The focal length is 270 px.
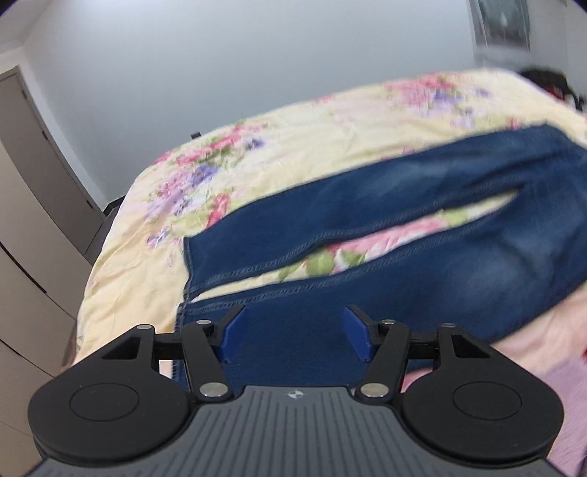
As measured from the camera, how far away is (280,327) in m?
0.34

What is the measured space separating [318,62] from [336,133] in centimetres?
141.7

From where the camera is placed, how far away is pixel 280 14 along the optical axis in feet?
4.60

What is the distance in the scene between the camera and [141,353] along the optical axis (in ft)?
0.24

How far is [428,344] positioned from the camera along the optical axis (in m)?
0.09

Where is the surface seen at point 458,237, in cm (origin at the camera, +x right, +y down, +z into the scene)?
(23.9, -1.1, 35.2)

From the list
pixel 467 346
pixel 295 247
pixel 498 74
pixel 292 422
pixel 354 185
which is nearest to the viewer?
pixel 292 422

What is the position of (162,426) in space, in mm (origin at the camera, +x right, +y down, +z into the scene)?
(-28, 39, 45)

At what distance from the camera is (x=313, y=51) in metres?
1.61

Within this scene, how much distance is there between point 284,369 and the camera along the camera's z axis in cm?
30.1

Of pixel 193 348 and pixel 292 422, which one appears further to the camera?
pixel 193 348

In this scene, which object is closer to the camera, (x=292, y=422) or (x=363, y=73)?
(x=292, y=422)

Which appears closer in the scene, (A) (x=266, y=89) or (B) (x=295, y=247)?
(B) (x=295, y=247)

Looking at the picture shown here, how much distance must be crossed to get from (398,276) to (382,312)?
5.5cm

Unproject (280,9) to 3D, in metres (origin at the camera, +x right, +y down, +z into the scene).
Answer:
(-0.097, -1.618, 1.375)

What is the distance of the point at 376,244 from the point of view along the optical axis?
0.40 m

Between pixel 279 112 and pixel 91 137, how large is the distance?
2.10 meters

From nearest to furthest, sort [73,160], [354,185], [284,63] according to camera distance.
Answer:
[354,185] < [284,63] < [73,160]

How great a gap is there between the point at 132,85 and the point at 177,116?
0.49 metres

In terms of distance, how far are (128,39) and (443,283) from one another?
2.41 meters

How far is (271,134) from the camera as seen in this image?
0.80 metres

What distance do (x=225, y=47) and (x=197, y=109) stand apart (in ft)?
1.79

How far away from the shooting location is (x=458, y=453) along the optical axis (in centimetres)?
3.5
